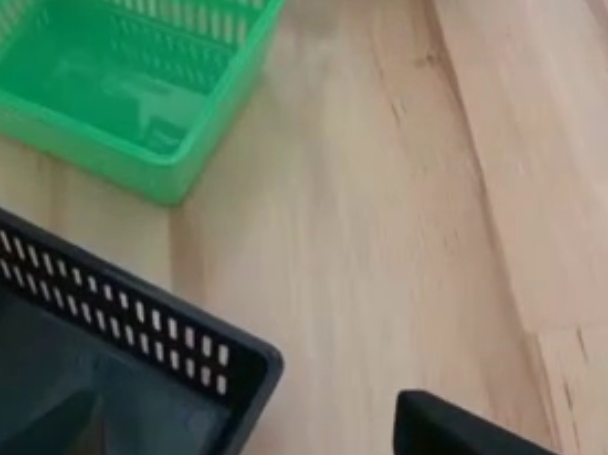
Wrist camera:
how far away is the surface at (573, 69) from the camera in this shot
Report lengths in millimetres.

361 millimetres

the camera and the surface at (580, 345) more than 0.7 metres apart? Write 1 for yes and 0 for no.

0

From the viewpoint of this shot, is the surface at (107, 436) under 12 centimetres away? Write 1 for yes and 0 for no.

0

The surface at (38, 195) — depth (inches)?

12 inches

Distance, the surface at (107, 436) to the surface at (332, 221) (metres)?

0.13 metres

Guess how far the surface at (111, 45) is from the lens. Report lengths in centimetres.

36 centimetres

